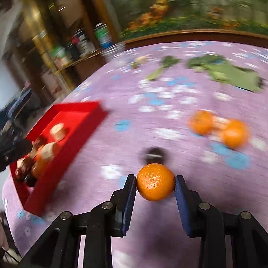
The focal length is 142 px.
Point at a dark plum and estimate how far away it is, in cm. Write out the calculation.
Location: (155, 156)
Edges: (143, 156), (166, 155)
Span in pixels = sqrt((166 - 143)^2 + (156 - 155)^2) = 23 px
Actual span ≈ 2.5 cm
Depth = focal length * actual span / span in pixels = 142 * 2.5 / 23 = 15.4 cm
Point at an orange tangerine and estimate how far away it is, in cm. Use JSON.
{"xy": [155, 182], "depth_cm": 10.8}
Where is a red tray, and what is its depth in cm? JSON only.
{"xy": [76, 130], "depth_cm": 20.9}
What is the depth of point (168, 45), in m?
0.52
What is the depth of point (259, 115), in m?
0.17
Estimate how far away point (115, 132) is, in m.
0.23
